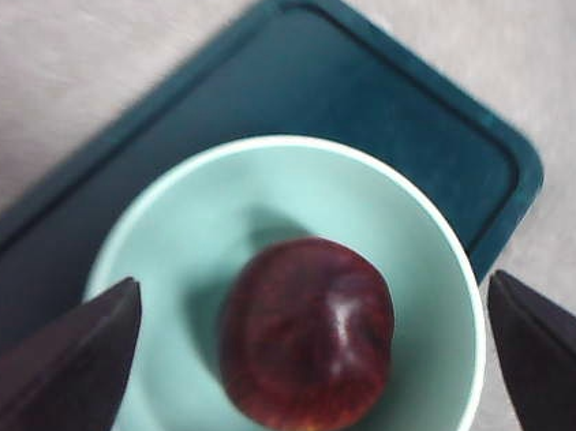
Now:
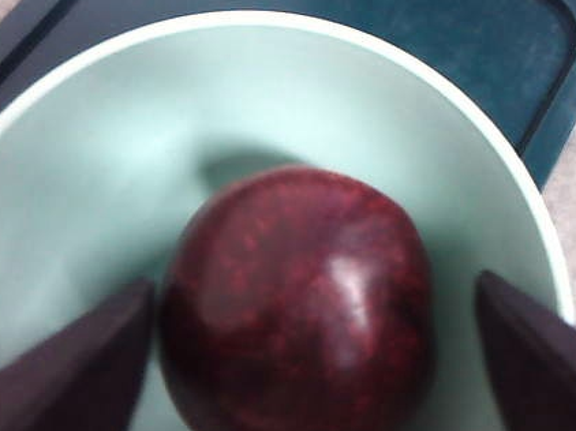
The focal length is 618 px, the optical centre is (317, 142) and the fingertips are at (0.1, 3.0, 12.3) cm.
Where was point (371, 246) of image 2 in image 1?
[353, 290]
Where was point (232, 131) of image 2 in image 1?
[274, 211]
